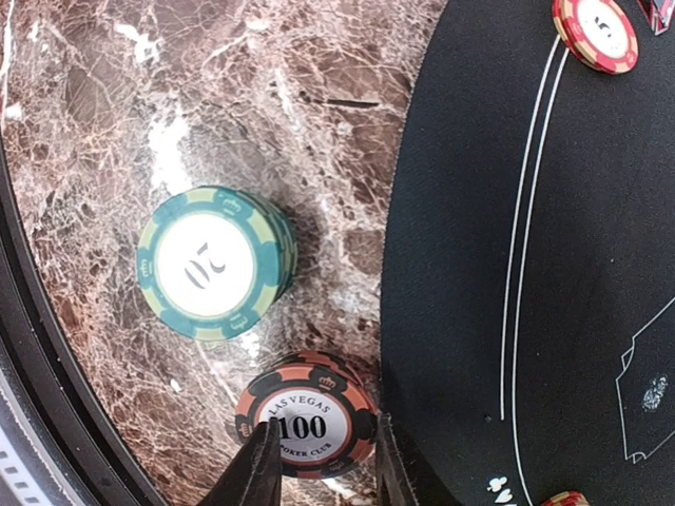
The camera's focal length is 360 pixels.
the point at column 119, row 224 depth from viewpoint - 11.8 cm
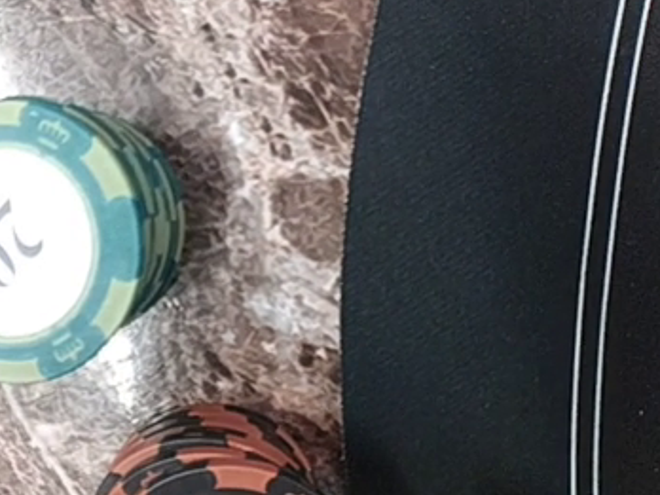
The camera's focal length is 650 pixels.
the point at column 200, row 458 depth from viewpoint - 9.1 cm
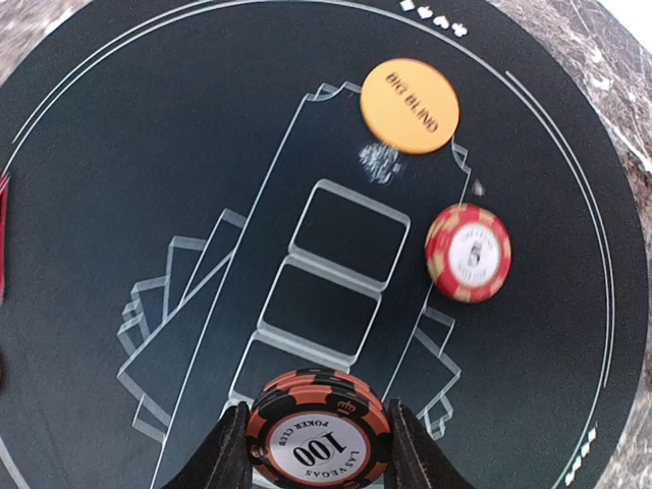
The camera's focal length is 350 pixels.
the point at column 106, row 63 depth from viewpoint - 14.6 cm
